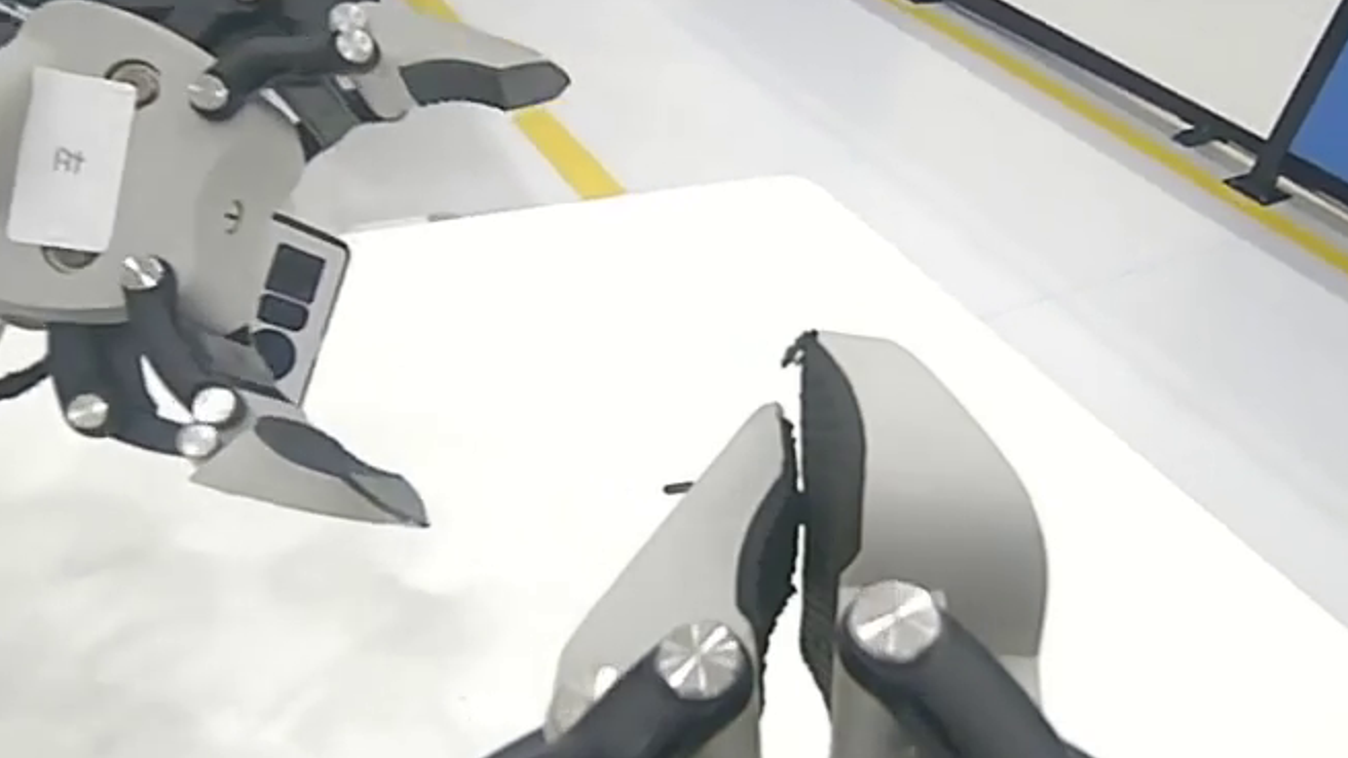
How long is the white label at column 83, row 116 please in inches? Reply in plain English. -> At its longest, the white label at column 83, row 116 measures roughly 1.5 inches.
Range to the white label at column 83, row 116 in inches? Reply in plain English. -> The white label at column 83, row 116 is at a depth of 7.9 inches.
